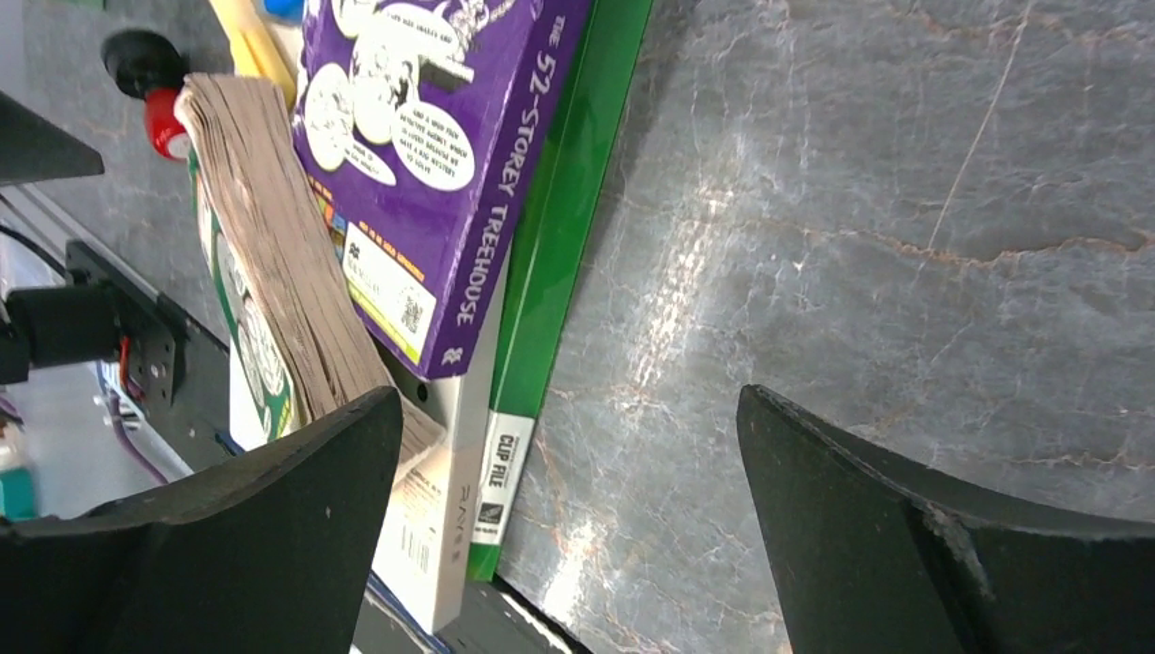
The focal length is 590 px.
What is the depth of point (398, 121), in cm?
21.3
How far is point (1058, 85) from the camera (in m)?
0.153
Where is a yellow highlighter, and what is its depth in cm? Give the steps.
Location: (258, 61)
Opposite edges: (235, 61), (273, 41)
Size in pixels = sqrt((273 - 235)**2 + (61 - 41)**2) = 43 px
Actual size ~ 2.3 cm
Depth = focal length * actual size / size in pixels = 590 * 2.3 / 43 = 31.6 cm
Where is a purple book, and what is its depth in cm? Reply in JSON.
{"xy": [431, 81], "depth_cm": 20.0}
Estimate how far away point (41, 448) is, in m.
0.658
